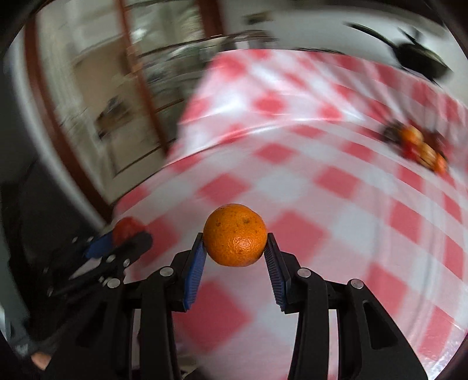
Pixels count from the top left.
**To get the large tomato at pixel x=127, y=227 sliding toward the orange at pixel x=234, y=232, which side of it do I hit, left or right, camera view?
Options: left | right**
left

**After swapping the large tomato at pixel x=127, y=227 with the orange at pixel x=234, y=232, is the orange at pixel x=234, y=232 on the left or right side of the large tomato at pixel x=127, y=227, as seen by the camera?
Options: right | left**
left

